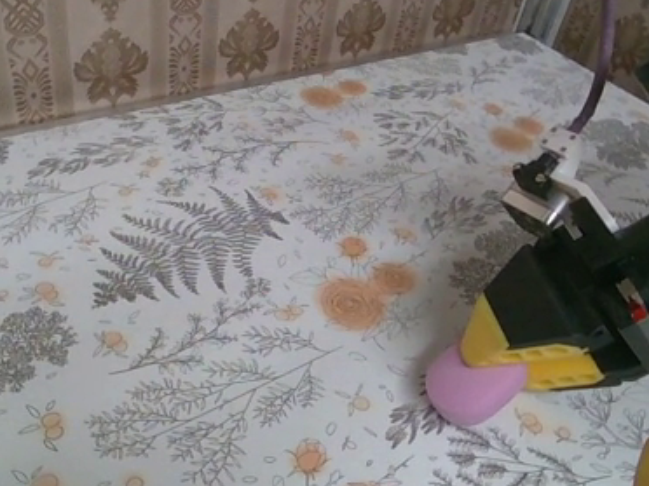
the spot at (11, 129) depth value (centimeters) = 55.5
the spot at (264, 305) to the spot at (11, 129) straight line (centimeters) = 28.8
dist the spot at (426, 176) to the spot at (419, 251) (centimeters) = 9.9
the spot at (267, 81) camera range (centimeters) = 69.3
